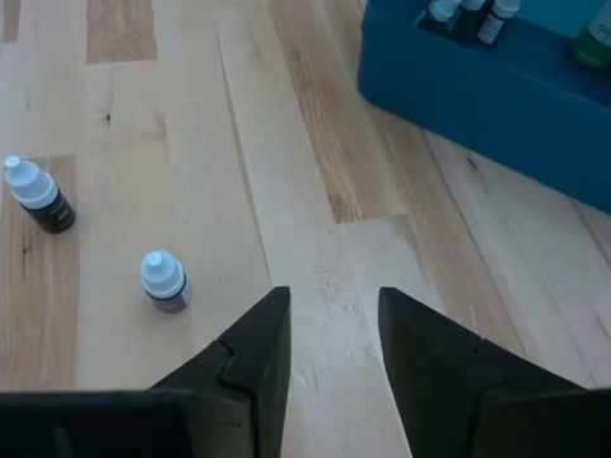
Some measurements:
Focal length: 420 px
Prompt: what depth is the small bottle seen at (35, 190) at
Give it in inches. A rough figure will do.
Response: 7 inches

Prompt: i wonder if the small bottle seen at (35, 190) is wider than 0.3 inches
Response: Yes

